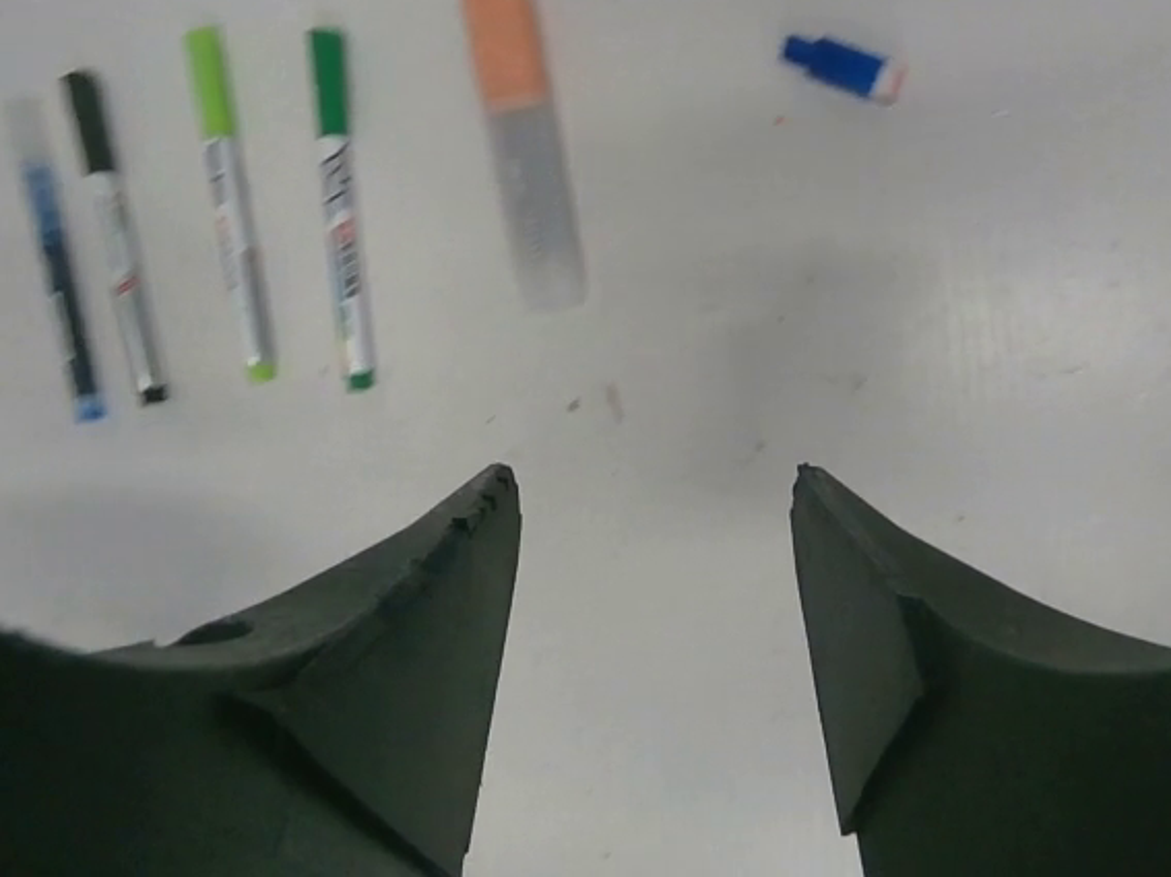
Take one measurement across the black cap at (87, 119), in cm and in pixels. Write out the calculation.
True size ≈ 4.1 cm
Edge pixels: (77, 71), (99, 169)
Size in the image = √((99 - 77)² + (169 - 71)²) = 100 px
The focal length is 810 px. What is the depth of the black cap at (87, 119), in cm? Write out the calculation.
Distance from the camera = focal length · true size / size in the image = 810 · 4.1 / 100 = 33.2 cm
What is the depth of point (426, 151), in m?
0.309
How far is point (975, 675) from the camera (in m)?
0.063
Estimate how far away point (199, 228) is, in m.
0.337
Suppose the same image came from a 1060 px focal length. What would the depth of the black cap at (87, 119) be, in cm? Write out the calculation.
Distance from the camera = focal length · true size / size in the image = 1060 · 4.1 / 100 = 43.5 cm
